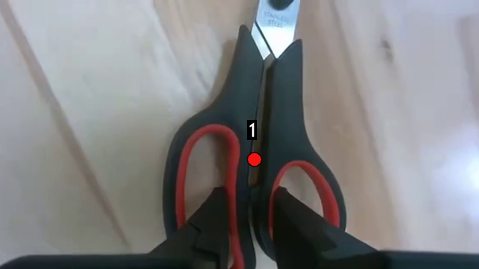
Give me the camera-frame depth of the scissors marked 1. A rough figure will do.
11 centimeters, roughly.

